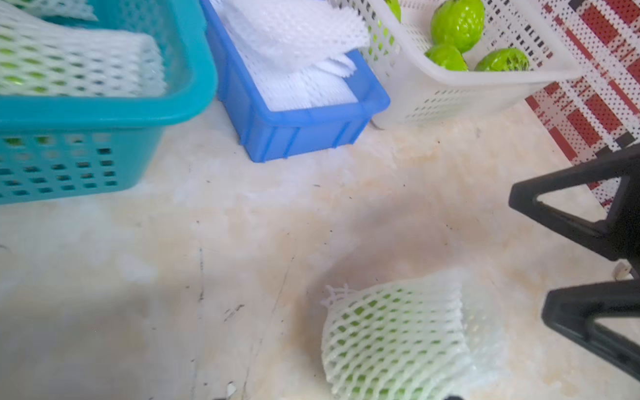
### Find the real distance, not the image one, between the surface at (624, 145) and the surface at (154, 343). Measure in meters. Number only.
0.710

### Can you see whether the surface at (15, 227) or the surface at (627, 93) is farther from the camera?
surface at (627, 93)

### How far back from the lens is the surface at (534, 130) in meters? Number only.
0.541

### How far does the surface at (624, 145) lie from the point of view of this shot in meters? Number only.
0.531

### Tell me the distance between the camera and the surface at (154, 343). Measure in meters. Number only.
0.192

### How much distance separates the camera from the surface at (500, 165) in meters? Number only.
0.445

